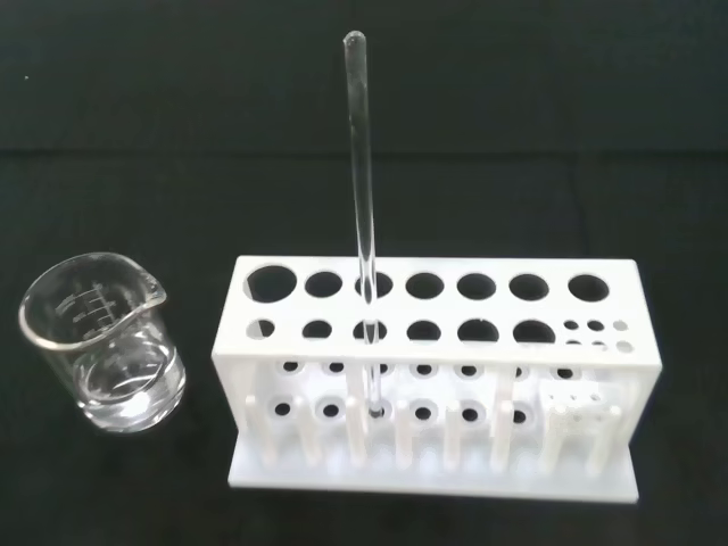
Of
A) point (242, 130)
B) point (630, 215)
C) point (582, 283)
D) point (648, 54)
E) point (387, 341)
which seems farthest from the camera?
point (648, 54)

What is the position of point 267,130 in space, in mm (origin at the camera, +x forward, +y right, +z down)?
(635, -91, -132)

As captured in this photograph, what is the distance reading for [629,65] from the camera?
0.669 meters

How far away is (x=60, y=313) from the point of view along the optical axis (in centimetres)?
40.9

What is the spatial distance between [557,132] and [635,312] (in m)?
0.286

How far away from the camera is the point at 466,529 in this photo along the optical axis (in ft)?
1.252

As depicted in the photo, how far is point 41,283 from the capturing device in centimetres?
39.2

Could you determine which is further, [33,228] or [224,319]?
[33,228]

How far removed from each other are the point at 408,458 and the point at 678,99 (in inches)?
17.15

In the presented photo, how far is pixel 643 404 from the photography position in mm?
363

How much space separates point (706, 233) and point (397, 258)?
0.864 feet

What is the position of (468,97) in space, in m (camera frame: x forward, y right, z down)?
(0.651, 0.094, -0.166)

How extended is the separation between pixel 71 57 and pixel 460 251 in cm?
48.6

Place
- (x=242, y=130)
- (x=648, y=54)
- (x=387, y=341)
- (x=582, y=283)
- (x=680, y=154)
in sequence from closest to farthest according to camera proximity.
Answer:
1. (x=387, y=341)
2. (x=582, y=283)
3. (x=680, y=154)
4. (x=242, y=130)
5. (x=648, y=54)

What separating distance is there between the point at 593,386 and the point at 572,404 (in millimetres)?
17

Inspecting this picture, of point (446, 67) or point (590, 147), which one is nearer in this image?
point (590, 147)

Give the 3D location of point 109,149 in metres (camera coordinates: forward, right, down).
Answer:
(0.628, -0.231, -0.112)

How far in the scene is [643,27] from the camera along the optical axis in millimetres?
713

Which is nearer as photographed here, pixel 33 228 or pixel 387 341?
pixel 387 341

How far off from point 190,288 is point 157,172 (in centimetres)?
14.4

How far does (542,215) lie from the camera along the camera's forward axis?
21.31 inches

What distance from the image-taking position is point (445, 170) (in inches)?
22.98

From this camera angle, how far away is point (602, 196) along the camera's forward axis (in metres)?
0.551
